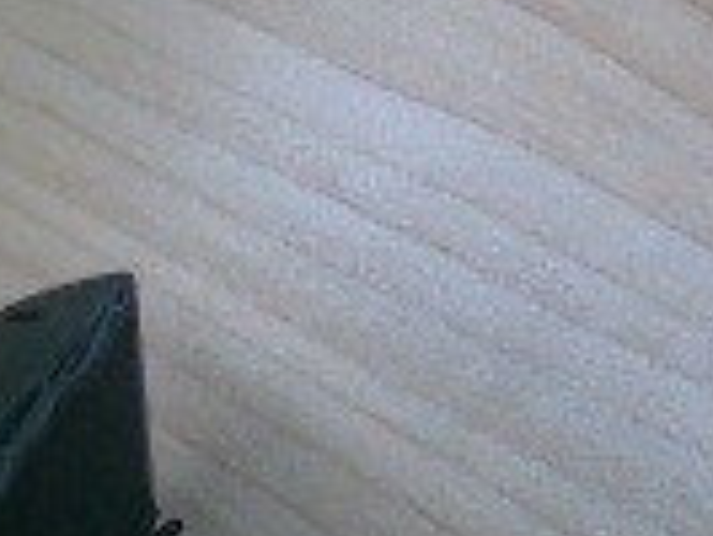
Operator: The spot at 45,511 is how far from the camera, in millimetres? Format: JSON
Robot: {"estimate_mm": 71}
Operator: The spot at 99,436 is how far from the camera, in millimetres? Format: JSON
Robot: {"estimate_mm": 79}
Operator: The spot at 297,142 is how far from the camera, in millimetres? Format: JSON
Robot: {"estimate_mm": 124}
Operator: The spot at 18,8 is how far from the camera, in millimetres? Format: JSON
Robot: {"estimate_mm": 136}
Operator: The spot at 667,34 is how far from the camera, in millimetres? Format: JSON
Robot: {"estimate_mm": 128}
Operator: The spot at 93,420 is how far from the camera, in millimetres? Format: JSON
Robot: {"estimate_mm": 79}
